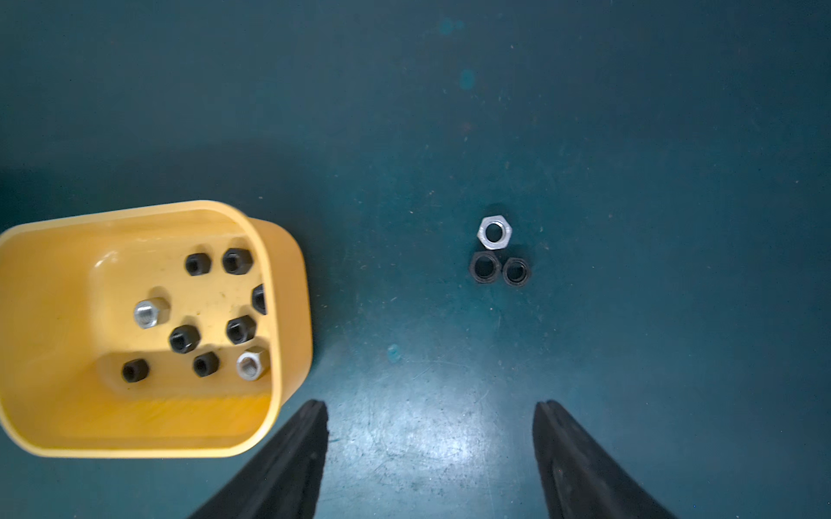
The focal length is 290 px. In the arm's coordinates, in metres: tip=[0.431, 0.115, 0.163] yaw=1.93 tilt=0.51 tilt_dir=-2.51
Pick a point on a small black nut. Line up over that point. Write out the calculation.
Small black nut: at (240, 330)
Going straight down, the gripper lands at: (448, 324)
Gap right in the image ≈ -0.187 m
Gap up in the image ≈ -0.011 m
Image right, in the arm's axes = (cos(yaw), sin(yaw)) = (cos(1.93), sin(1.93)) = (-0.352, 0.936)
Image up, in the arm's axes = (-sin(yaw), cos(yaw)) = (-0.936, -0.352)
Move = gap right · image right + gap up · image up = -0.187 · (-0.352, 0.936) + (-0.011) · (-0.936, -0.352) = (0.076, -0.171) m
New position = tip + move = (0.431, 0.115) + (0.076, -0.171) = (0.507, -0.056) m
Distance to move = √(0.076² + (-0.171)²) = 0.187 m
Lined up to begin with (within 0.02 m)? 0.187 ≥ 0.02, so no
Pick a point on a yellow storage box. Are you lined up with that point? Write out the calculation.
Yellow storage box: at (82, 267)
Going straight down, the gripper lands at: (448, 324)
Gap right in the image ≈ -0.343 m
Gap up in the image ≈ 0.040 m
Image right, in the arm's axes = (cos(yaw), sin(yaw)) = (cos(1.93), sin(1.93)) = (-0.352, 0.936)
Image up, in the arm's axes = (-sin(yaw), cos(yaw)) = (-0.936, -0.352)
Move = gap right · image right + gap up · image up = -0.343 · (-0.352, 0.936) + 0.040 · (-0.936, -0.352) = (0.083, -0.335) m
New position = tip + move = (0.431, 0.115) + (0.083, -0.335) = (0.514, -0.220) m
Distance to move = √(0.083² + (-0.335)²) = 0.345 m
Lined up (within 0.02 m)? 0.345 ≥ 0.02, so no
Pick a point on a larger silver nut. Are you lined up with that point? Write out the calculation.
Larger silver nut: at (252, 363)
Going straight down, the gripper lands at: (448, 324)
Gap right in the image ≈ -0.175 m
Gap up in the image ≈ -0.038 m
Image right, in the arm's axes = (cos(yaw), sin(yaw)) = (cos(1.93), sin(1.93)) = (-0.352, 0.936)
Image up, in the arm's axes = (-sin(yaw), cos(yaw)) = (-0.936, -0.352)
Move = gap right · image right + gap up · image up = -0.175 · (-0.352, 0.936) + (-0.038) · (-0.936, -0.352) = (0.097, -0.150) m
New position = tip + move = (0.431, 0.115) + (0.097, -0.150) = (0.528, -0.035) m
Distance to move = √(0.097² + (-0.150)²) = 0.179 m
Lined up (within 0.02 m)? 0.179 ≥ 0.02, so no
